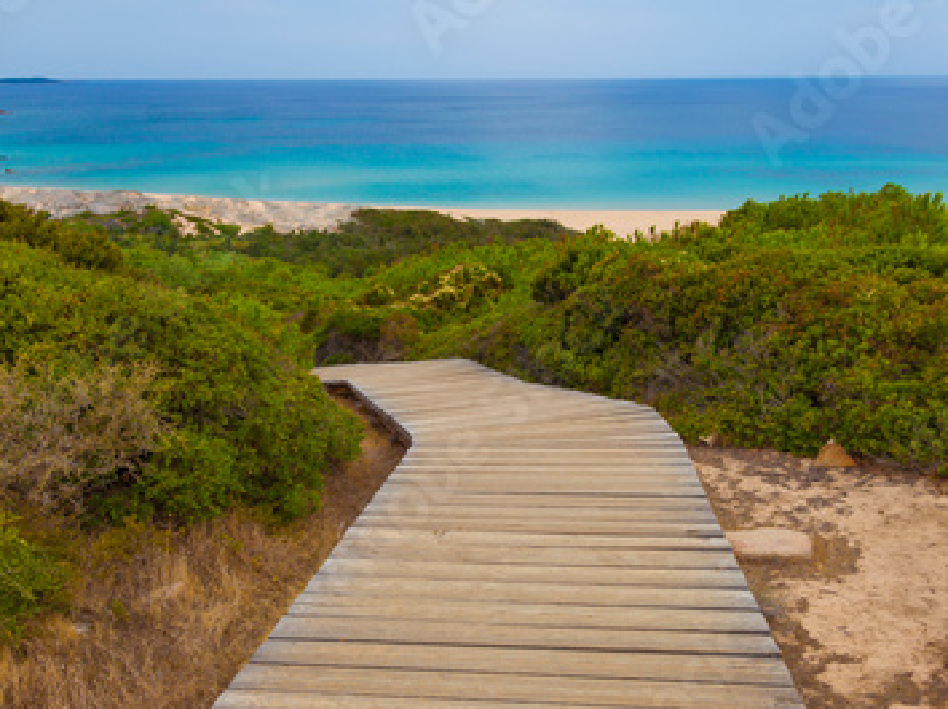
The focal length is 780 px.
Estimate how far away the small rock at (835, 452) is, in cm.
669.5
